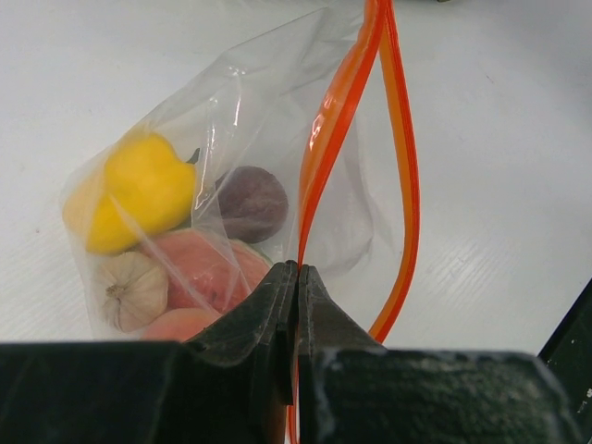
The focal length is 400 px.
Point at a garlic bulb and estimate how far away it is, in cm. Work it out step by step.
Position in the image: (129, 291)
Opposite edges: (120, 254), (144, 326)
Apparent span = √((144 − 120)² + (326 − 254)²) = 76 px
True span ≈ 5.3 cm
Depth = focal length × true span / apparent span = 400 × 5.3 / 76 = 27.9 cm
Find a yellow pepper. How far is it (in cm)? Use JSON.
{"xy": [131, 188], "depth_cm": 27.2}
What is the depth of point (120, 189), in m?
0.272
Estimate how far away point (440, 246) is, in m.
0.361
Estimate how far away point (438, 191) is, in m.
0.380
